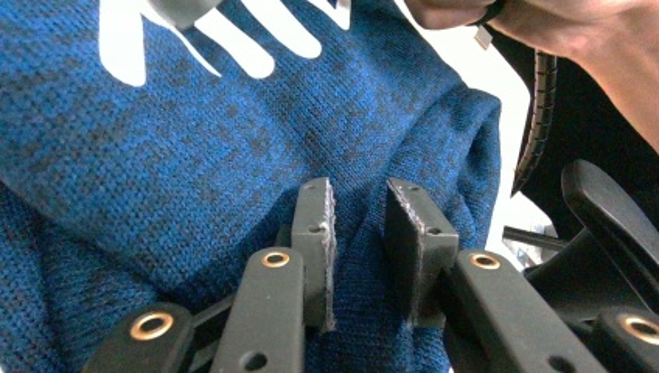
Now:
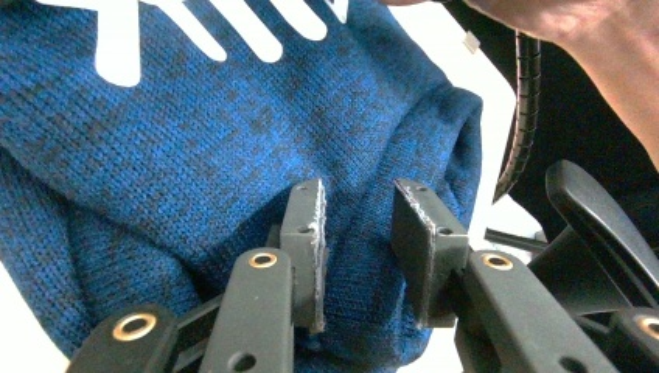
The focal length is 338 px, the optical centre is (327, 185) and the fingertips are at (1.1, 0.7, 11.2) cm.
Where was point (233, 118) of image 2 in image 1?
[234, 136]
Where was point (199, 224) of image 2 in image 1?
[201, 256]
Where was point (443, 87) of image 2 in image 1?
[457, 90]
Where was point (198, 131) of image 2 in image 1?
[200, 148]
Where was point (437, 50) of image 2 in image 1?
[449, 48]
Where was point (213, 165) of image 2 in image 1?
[216, 188]
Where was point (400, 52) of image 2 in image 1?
[408, 55]
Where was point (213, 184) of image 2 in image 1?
[217, 210]
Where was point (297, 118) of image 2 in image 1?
[291, 142]
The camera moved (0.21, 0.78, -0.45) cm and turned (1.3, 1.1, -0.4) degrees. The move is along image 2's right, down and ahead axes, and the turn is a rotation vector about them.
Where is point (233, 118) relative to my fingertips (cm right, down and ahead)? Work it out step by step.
Match in image 1: (234, 136)
Lens distortion: small
With the camera's turn undone = (234, 136) rotated by (-1.3, -1.1, 0.4) degrees = (228, 143)
Disparity in y = 143 − 118 = 25 px
Pixels from centre = 143 − 185 = -42 px
Depth = (focal length × move down − pixels from centre × move ahead) ÷ disparity = (338 × 0.78 − (-42) × (-0.45)) ÷ 25 = (263.64 − 18.9) ÷ 25 = 244.74 ÷ 25 = 9.8 cm
Right of the camera = (x − centre x) × depth ÷ focal length = (233 − 327) × 9.8 ÷ 338 = -2.7 cm
Down from the camera = (y − centre y) × depth ÷ focal length = (118 − 185) × 9.8 ÷ 338 = -1.9 cm
From the fingertips = (right, down, depth) − fingertips = (-2.7, -1.9, 9.8) − (1.1, 0.7, 11.2) = (-3.8, -2.6, -1.4) cm
Would the fingertips close on that exact spot? no
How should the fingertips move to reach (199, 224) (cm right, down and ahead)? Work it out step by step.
Match in image 1: (201, 256)
Lens distortion: small
With the camera's turn undone = (201, 256) rotated by (-1.3, -1.1, 0.4) degrees = (192, 264)
Disparity in y = 264 − 224 = 40 px
Pixels from centre = 264 − 185 = 79 px
Depth = (focal length × move down − pixels from centre × move ahead) ÷ disparity = (338 × 0.78 − 79 × (-0.45)) ÷ 40 = (263.64 − (-35.55)) ÷ 40 = 299.19 ÷ 40 = 7.5 cm
Right of the camera = (x − centre x) × depth ÷ focal length = (199 − 327) × 7.5 ÷ 338 = -2.8 cm
Down from the camera = (y − centre y) × depth ÷ focal length = (224 − 185) × 7.5 ÷ 338 = 0.9 cm
From the fingertips = (right, down, depth) − fingertips = (-2.8, 0.9, 7.5) − (1.1, 0.7, 11.2) = (-3.9, 0.2, -3.7) cm
Would the fingertips close on that exact spot? maybe
